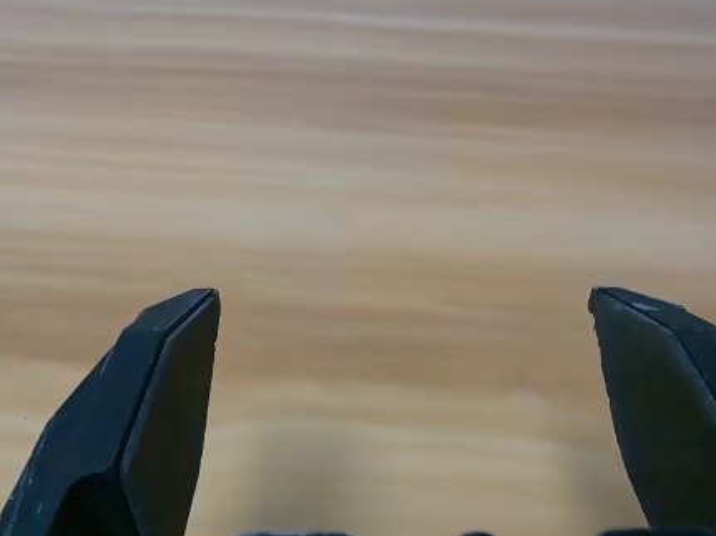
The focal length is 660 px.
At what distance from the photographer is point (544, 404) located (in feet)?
0.609

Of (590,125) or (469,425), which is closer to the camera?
(469,425)

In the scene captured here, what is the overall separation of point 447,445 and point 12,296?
144 millimetres

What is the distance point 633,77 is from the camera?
37.2cm

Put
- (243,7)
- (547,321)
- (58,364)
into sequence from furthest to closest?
(243,7) → (547,321) → (58,364)

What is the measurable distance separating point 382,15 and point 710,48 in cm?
20.5

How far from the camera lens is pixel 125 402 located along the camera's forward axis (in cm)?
8.8

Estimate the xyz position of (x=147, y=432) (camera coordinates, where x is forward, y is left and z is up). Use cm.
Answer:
(8.8, 2.9, -2.2)

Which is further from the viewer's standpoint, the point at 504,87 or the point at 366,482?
the point at 504,87

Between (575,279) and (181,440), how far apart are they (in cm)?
16.6

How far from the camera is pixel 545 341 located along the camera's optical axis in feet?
0.672

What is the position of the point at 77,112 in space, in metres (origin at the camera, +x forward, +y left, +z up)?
(0.303, 0.132, 0.073)

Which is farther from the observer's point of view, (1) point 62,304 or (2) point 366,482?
(1) point 62,304

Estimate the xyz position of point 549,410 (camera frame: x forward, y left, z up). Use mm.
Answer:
(183, -53, -40)

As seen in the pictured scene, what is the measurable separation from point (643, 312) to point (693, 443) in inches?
0.95

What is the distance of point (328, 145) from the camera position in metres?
0.292

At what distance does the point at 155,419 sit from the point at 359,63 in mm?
305

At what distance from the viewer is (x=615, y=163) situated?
29.4 cm

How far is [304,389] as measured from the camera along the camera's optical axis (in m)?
0.184

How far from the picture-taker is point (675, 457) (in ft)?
0.309

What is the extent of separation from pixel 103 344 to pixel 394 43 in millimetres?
268

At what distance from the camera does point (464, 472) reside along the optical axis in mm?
167

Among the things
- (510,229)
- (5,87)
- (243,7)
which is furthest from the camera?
(243,7)
